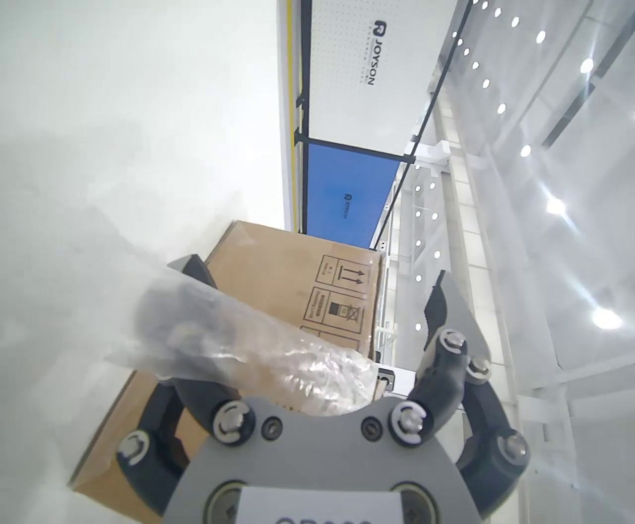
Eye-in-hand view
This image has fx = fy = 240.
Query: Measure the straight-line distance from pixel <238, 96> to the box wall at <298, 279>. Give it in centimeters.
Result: 17.7 cm.
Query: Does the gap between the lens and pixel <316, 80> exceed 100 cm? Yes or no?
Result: Yes.
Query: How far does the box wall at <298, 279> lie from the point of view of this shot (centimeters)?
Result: 21.8 cm.
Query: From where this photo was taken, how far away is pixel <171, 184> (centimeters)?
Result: 16.0 cm.
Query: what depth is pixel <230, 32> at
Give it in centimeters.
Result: 17.5 cm.
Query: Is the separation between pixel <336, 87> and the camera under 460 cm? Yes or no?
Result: Yes.
